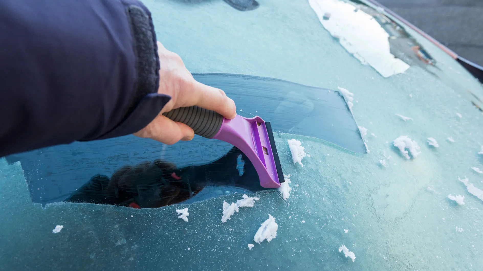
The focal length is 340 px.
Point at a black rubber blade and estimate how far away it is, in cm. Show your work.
Location: (275, 153)
Opposite edges: (267, 122), (282, 182)
Apparent size = √((282 - 267)² + (182 - 122)²) = 62 px
Real size ≈ 9.9 cm
Distance from the camera = focal length · real size / apparent size = 340 · 9.9 / 62 = 54.3 cm
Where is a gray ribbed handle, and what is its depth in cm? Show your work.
Location: (197, 120)
Opposite edges: (163, 113), (220, 126)
Apparent size = √((220 - 163)² + (126 - 113)²) = 58 px
Real size ≈ 7.9 cm
Distance from the camera = focal length · real size / apparent size = 340 · 7.9 / 58 = 46.3 cm
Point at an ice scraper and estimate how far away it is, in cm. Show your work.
Location: (238, 137)
Opposite edges: (179, 108), (281, 166)
Apparent size = √((281 - 179)² + (166 - 108)²) = 117 px
Real size ≈ 17.3 cm
Distance from the camera = focal length · real size / apparent size = 340 · 17.3 / 117 = 50.3 cm
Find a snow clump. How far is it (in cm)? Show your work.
Location: (266, 230)
Opposite edges: (257, 242), (274, 218)
Apparent size = √((274 - 257)² + (242 - 218)²) = 29 px
Real size ≈ 4.1 cm
Distance from the camera = focal length · real size / apparent size = 340 · 4.1 / 29 = 48.1 cm
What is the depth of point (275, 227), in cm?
48.4
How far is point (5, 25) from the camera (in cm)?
24.2
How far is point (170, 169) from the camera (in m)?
0.524
